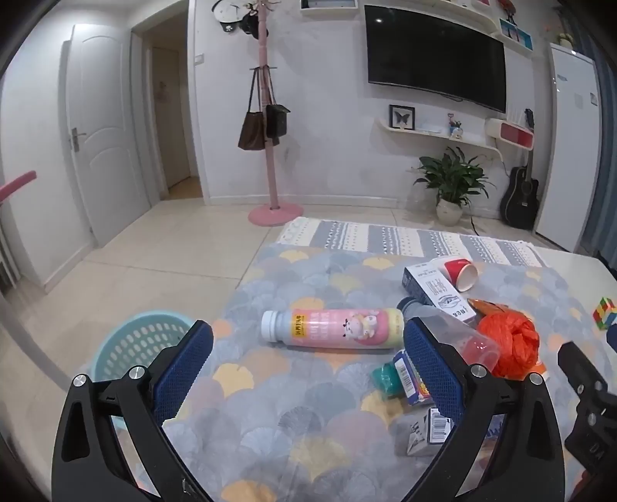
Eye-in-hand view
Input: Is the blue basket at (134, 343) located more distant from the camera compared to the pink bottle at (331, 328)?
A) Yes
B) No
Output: A)
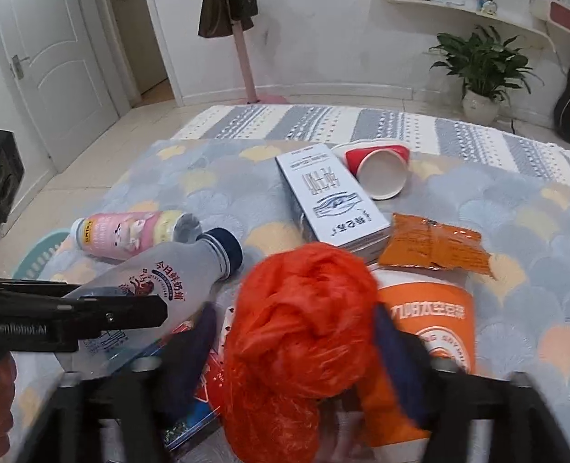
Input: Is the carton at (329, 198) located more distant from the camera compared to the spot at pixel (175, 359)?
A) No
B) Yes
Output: B)
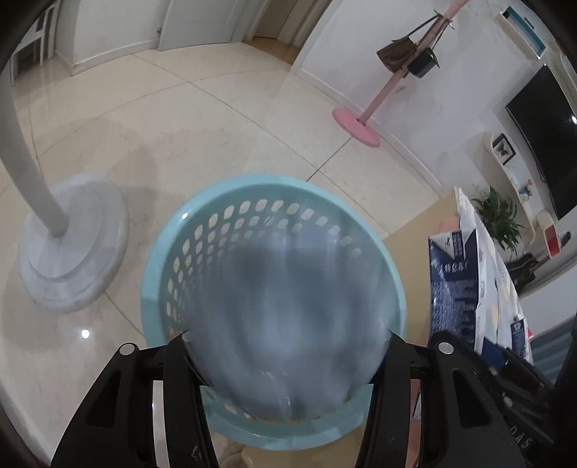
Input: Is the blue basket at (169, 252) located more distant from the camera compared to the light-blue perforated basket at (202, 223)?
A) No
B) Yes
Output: A)
